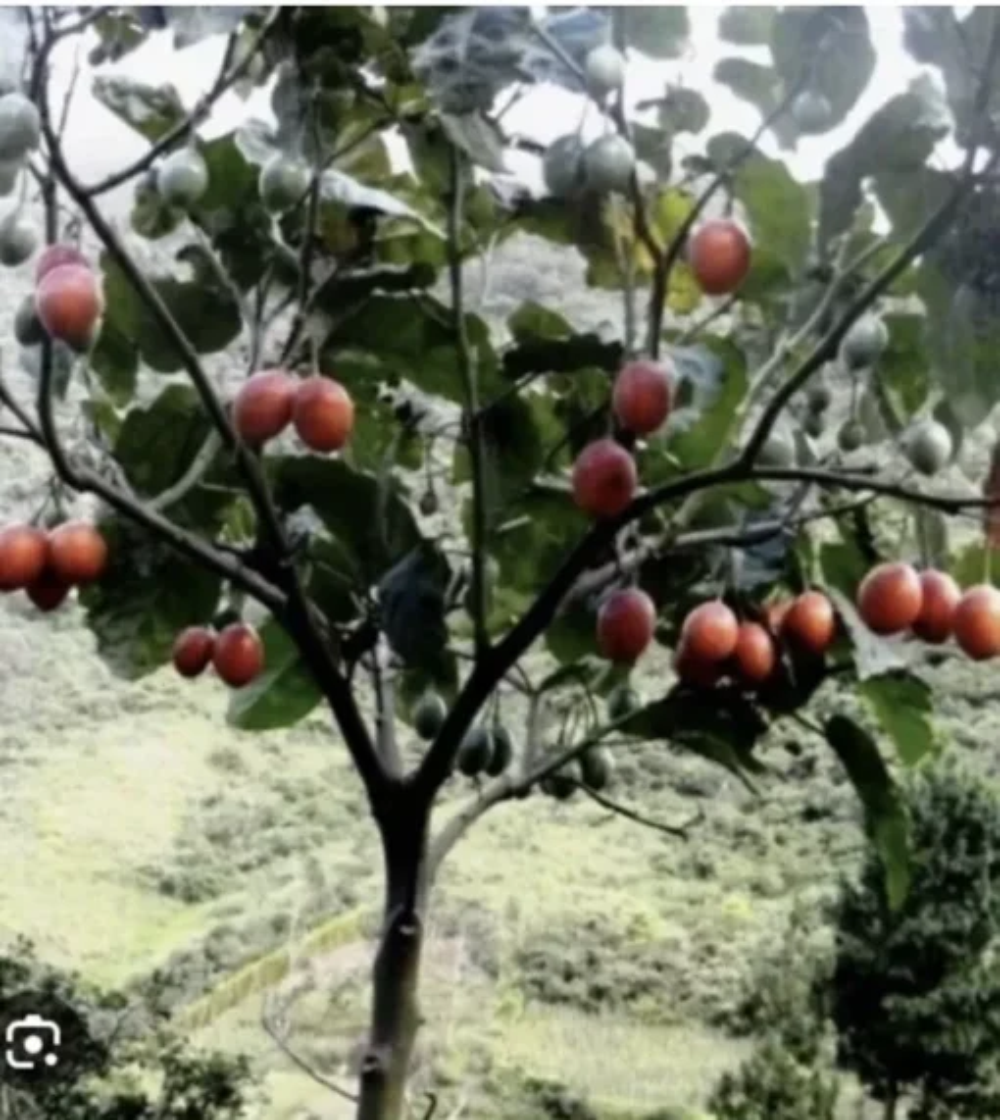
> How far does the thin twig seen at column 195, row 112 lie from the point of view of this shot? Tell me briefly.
The camera is 2.03 meters from the thin twig seen at column 195, row 112.
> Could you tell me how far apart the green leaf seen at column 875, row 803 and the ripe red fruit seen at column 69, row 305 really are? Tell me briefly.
About 0.90 meters.
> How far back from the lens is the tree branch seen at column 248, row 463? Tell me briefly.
Around 2.16 meters.
